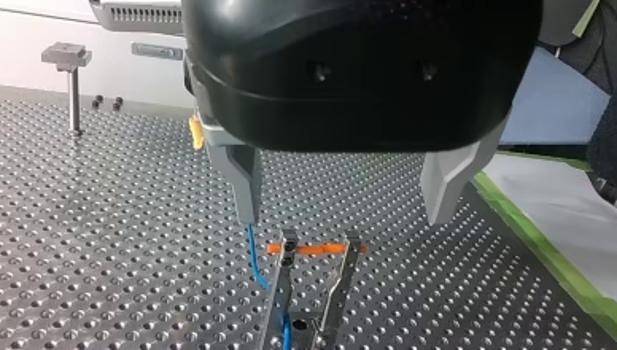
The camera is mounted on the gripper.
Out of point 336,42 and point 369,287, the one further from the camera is point 369,287.
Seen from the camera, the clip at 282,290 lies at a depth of 18.6 centimetres.
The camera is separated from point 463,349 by 38.6 centimetres.
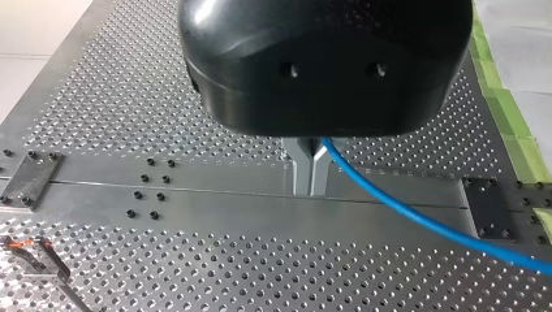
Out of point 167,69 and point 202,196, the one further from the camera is point 167,69.
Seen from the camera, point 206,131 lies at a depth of 62.1 centimetres.
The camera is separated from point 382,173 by 57.2 centimetres.
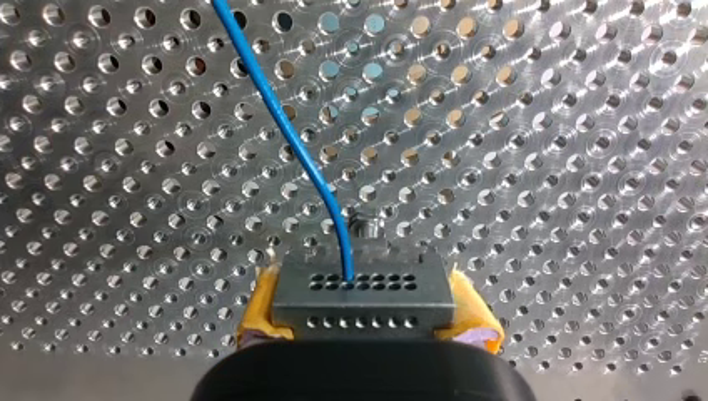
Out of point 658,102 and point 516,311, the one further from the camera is point 516,311.
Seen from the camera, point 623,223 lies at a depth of 26.2 centimetres.
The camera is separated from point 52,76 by 23.4 centimetres.
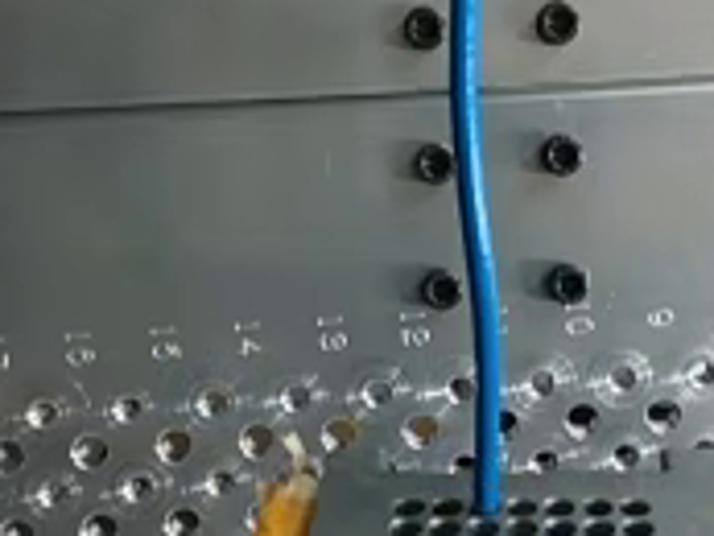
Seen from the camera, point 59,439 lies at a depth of 31.0 centimetres.
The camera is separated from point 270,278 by 30.1 centimetres.
